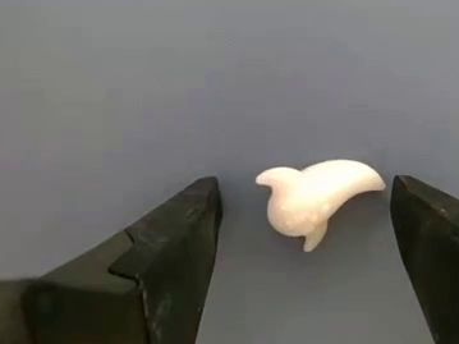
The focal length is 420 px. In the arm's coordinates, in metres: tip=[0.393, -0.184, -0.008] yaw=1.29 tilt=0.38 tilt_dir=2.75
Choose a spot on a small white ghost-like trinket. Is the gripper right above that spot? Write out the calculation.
Small white ghost-like trinket: pixel (312, 191)
Going straight down, the gripper lands at: (303, 202)
Gap right in the picture ≈ 0.001 m
Gap up in the picture ≈ 0.004 m
Picture right, in the arm's axes = (cos(yaw), sin(yaw)) = (cos(1.29), sin(1.29)) = (0.277, 0.961)
Picture up, in the arm's axes = (-sin(yaw), cos(yaw)) = (-0.961, 0.277)
Move = gap right * picture right + gap up * picture up = 0.001 * (0.277, 0.961) + 0.004 * (-0.961, 0.277) = (-0.004, 0.002) m
Goal = tip + move = (0.393, -0.184) + (-0.004, 0.002) = (0.389, -0.182) m
Distance to move = sqrt((-0.004)^2 + 0.002^2) = 0.004 m
Lined up (within 0.02 m)? 0.004 < 0.02, so yes
